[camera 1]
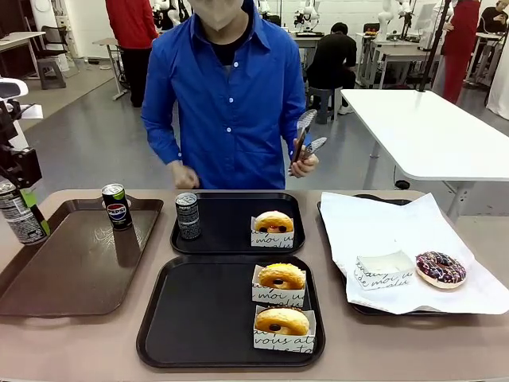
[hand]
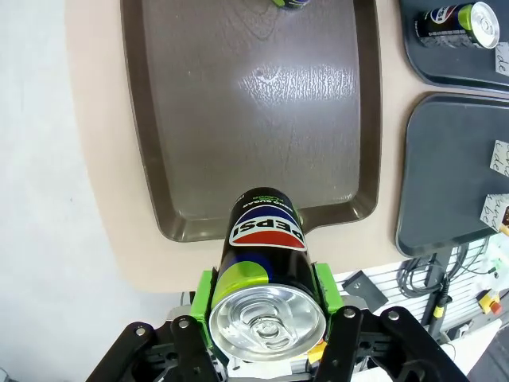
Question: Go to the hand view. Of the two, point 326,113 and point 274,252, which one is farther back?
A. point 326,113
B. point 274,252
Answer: A.

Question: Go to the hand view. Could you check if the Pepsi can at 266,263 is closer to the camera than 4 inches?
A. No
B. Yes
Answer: A.

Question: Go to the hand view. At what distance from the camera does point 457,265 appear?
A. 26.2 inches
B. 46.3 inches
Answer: A.

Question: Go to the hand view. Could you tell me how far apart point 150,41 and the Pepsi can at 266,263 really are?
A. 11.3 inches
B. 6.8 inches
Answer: A.

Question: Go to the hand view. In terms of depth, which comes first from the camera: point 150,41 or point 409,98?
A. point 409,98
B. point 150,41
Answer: B.

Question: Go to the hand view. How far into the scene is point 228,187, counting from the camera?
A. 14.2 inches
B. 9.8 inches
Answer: A.

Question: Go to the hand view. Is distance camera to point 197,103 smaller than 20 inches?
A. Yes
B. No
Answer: A.

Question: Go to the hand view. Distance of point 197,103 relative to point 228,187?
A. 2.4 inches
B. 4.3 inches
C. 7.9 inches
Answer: B.

